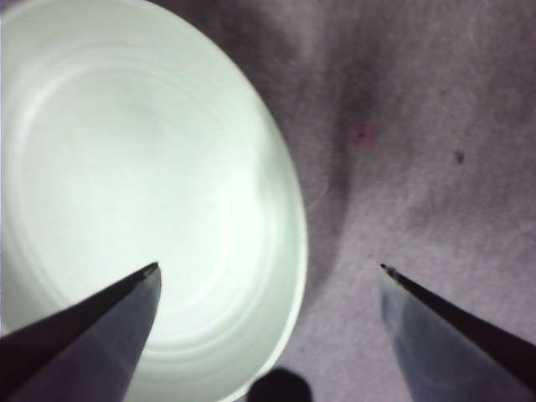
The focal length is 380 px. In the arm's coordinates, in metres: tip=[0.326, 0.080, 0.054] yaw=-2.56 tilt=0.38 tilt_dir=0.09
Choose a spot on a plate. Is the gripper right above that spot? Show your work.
Plate: at (146, 154)
Where the gripper would land: (302, 241)
Gap right in the image ≈ -0.082 m
Gap up in the image ≈ 0.035 m
Image right, in the arm's axes = (cos(yaw), sin(yaw)) = (cos(-2.56), sin(-2.56)) = (-0.836, -0.549)
Image up, in the arm's axes = (-sin(yaw), cos(yaw)) = (0.549, -0.836)
Move = gap right · image right + gap up · image up = -0.082 · (-0.836, -0.549) + 0.035 · (0.549, -0.836) = (0.088, 0.016) m
New position = tip + move = (0.326, 0.080) + (0.088, 0.016) = (0.414, 0.096) m
Distance to move = √(0.088² + 0.016²) = 0.089 m
Lined up (within 0.02 m)? 0.089 ≥ 0.02, so no
